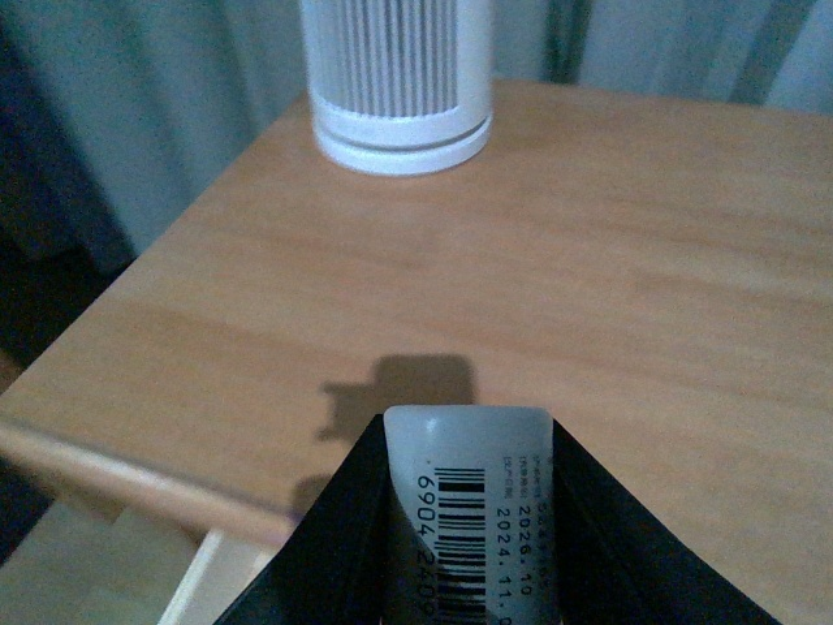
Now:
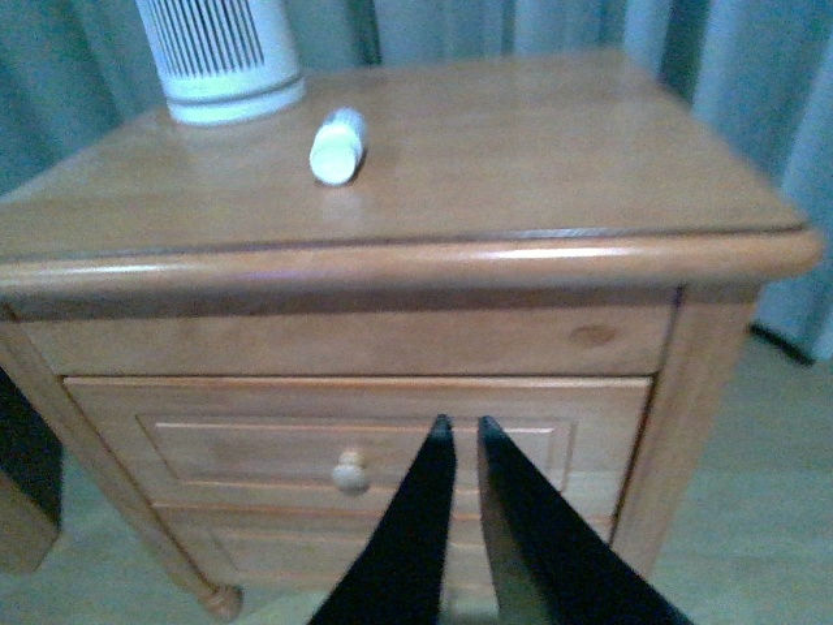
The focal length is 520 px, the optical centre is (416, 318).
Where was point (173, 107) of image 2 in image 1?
[322, 135]
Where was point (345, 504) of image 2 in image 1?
out of view
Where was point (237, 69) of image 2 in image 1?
[419, 114]
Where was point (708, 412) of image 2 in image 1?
out of view
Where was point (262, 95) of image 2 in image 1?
[442, 146]
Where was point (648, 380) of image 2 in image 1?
out of view
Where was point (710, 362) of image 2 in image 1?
out of view
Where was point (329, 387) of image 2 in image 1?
out of view
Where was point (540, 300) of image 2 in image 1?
out of view
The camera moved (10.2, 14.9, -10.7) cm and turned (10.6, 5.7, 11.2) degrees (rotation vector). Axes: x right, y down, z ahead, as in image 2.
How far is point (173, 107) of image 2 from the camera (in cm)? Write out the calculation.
In image 1: (322, 135)
Lens distortion: small
Corrected for the turn = (322, 135) rotated by (-10.6, -5.7, -11.2) degrees = (249, 260)
Parallax in y = 260 - 107 = 153 px
Pixels from centre = 260 - 318 = -58 px
Depth = (focal length × move down - pixels from centre × move ahead) / parallax = (520 × 14.9 - (-58) × (-10.7)) / 153 = (7748 - 620.6) / 153 = 7127.4 / 153 = 46.6 cm
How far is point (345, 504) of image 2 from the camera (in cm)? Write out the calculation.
In image 1: out of view, so can't triangulate
Depth by eye ≈ 40.2 cm
